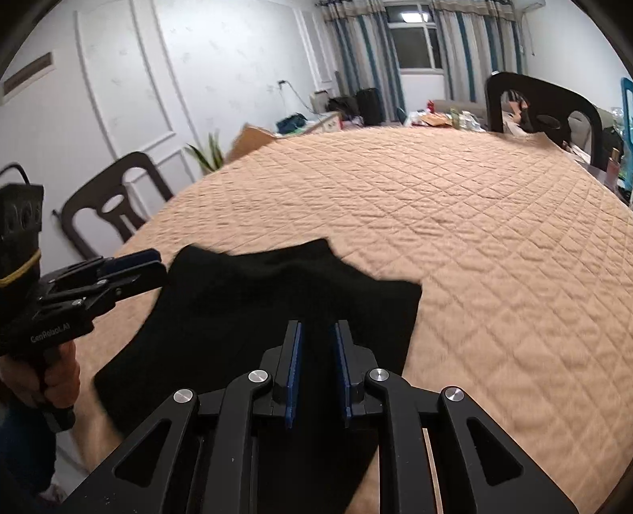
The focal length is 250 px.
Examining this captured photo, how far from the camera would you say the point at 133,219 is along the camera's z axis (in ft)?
2.072

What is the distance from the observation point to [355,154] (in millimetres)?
414

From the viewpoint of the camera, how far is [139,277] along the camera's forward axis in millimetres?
126

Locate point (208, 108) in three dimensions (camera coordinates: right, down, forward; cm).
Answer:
(-84.3, -117.5, 156.0)

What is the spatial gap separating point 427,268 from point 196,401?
0.180m

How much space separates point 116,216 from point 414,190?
79.9 centimetres

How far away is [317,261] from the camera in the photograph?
0.182 metres

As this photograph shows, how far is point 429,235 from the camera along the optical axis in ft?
0.696

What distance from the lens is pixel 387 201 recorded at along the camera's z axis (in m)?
0.268

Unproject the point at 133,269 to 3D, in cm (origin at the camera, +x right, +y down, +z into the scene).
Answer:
(-11.6, 0.7, 12.6)

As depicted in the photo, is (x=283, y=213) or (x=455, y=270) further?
(x=283, y=213)

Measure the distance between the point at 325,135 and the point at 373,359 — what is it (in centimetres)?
60.3

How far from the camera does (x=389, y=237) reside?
22.2 cm

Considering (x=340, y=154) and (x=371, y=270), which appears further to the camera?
(x=340, y=154)

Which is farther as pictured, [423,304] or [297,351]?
[423,304]

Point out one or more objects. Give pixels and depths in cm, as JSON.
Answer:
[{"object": "pants", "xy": [258, 286], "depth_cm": 17.4}, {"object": "plant", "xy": [215, 155], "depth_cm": 165.3}, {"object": "cardboard box", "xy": [254, 138], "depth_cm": 62.5}]

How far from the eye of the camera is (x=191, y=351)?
14.1 cm

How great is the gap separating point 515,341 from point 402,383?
114mm
